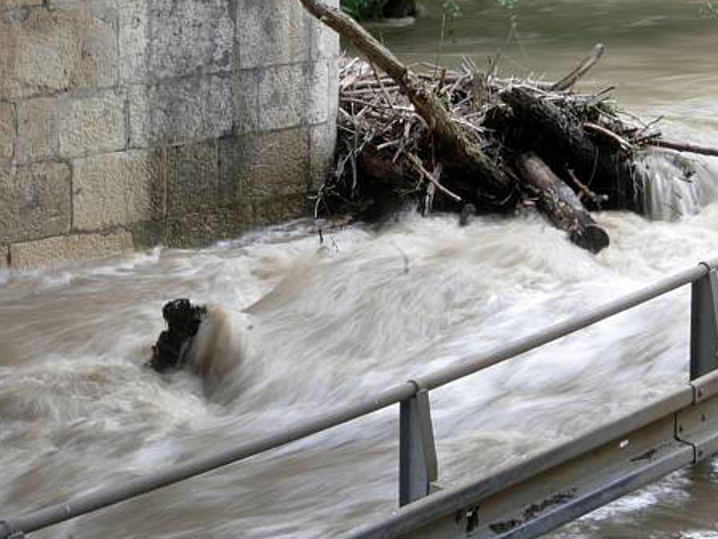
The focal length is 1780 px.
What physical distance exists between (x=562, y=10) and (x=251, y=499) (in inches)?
623

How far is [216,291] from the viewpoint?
420 inches

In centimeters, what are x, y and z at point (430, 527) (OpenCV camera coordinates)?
(23, 82, 564)

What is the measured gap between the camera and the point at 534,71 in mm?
17694

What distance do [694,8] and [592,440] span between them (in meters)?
16.7

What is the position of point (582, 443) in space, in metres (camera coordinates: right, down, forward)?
(0.77, 0.60, 6.10)

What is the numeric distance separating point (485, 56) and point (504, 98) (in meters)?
6.20

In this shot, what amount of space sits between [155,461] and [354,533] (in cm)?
272

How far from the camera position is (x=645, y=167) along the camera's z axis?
1237 cm

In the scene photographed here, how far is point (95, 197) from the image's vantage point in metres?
11.0

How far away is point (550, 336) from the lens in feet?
19.1

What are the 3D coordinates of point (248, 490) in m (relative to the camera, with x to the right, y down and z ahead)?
(-0.45, 0.91, 7.30)

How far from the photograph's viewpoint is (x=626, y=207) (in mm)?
12349

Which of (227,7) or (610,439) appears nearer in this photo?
(610,439)

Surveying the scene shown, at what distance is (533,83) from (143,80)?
307cm

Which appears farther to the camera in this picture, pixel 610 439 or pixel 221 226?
pixel 221 226

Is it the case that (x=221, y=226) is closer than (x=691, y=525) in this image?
No

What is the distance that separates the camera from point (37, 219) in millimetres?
10741

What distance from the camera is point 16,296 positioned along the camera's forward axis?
10.4m

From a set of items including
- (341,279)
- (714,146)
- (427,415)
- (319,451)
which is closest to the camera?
(427,415)

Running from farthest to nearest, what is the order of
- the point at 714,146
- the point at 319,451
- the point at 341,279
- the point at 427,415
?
the point at 714,146, the point at 341,279, the point at 319,451, the point at 427,415

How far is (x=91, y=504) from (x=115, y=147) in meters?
6.71

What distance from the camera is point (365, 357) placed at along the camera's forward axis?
963 centimetres
